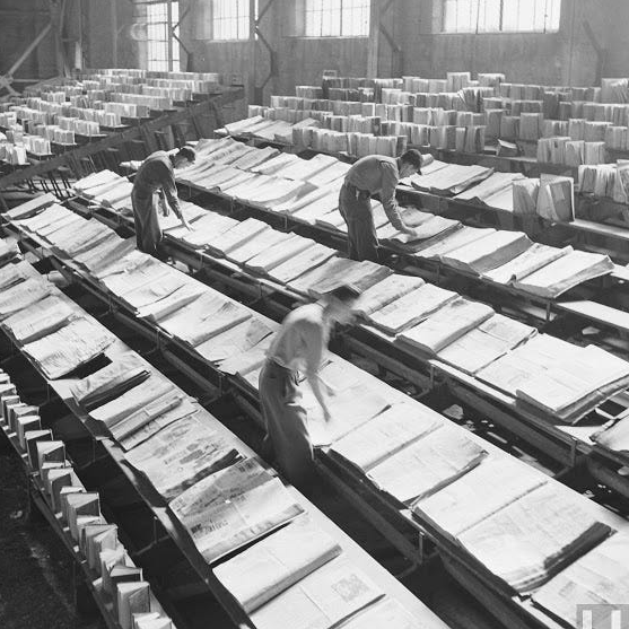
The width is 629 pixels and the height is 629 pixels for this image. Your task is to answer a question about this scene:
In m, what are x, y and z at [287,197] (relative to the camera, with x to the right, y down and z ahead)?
(-0.33, -1.45, 11.88)

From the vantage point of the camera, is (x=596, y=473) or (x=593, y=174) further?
(x=593, y=174)

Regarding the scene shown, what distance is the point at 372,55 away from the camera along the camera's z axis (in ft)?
56.8

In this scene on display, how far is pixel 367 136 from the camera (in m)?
12.2

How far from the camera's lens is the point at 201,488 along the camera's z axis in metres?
6.46

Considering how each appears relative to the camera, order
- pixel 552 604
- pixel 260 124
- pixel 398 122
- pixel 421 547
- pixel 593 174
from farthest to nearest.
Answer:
pixel 260 124, pixel 398 122, pixel 593 174, pixel 421 547, pixel 552 604

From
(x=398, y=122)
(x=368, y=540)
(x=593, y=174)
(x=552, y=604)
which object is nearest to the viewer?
(x=552, y=604)

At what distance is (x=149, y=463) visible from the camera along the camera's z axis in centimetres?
703

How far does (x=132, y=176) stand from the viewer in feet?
51.2

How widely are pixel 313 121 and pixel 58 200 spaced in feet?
15.7

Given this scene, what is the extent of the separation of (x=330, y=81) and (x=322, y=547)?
12293 millimetres

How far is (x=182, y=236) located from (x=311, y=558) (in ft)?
23.4

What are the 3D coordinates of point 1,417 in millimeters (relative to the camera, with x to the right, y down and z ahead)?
(-2751, 904, 8534)

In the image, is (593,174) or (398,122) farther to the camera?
(398,122)

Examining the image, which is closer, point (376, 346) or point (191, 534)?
point (191, 534)

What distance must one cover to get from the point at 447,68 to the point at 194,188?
5.11m

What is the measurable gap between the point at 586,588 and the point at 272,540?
6.03 feet

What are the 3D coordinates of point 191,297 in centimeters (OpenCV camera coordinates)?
(-125, -17, 983)

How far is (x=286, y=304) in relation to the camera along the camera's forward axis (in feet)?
33.4

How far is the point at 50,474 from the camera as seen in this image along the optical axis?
6939 mm

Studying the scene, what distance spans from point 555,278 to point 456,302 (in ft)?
2.76

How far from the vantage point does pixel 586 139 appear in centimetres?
1043

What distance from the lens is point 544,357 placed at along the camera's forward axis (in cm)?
701
